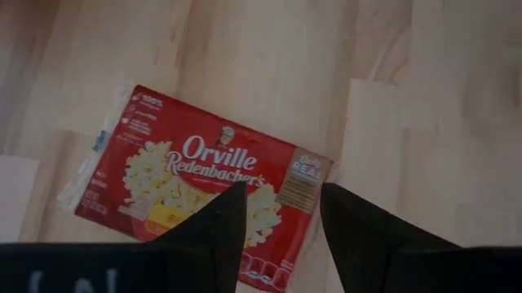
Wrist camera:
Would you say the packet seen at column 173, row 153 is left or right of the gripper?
left
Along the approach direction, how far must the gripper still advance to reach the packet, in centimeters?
9.3
